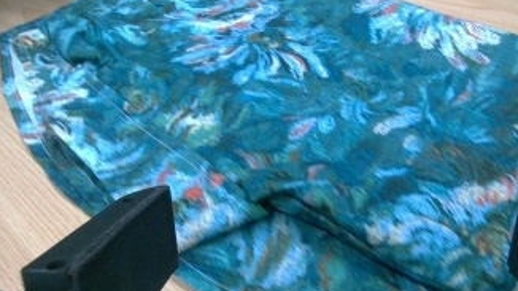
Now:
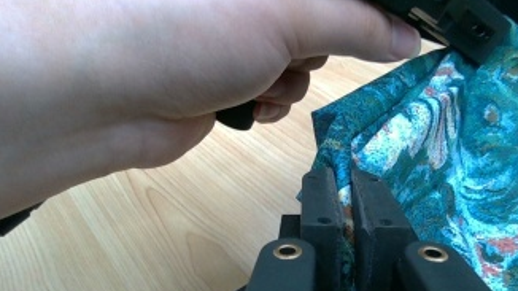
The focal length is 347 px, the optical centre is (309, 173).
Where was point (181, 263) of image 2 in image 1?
[17, 22]
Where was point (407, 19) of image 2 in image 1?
out of view
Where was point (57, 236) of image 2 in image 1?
out of view
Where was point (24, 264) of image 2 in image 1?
out of view
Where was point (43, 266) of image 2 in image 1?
out of view
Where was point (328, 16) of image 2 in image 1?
out of view
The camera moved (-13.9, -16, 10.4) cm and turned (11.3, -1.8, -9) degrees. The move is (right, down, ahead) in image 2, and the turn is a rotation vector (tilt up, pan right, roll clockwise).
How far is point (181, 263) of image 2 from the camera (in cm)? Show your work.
Match in image 1: (17, 22)
Lens distortion: small
Without the rotation = (17, 22) rotated by (-11.3, 1.8, 9) degrees = (74, 62)
Shift in y = 62 − 263 = -201 px
Pixels from centre = 62 − 173 = -111 px
Depth = (focal length × move down − pixels from centre × move ahead) / shift = (347 × (-16) − (-111) × 10.4) / (-201) = (-5552 − (-1154.4)) / (-201) = -4397.6 / (-201) = 21.9 cm
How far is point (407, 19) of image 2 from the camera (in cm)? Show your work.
Match in image 1: out of view, so can't triangulate
Depth by eye ≈ 13.2 cm
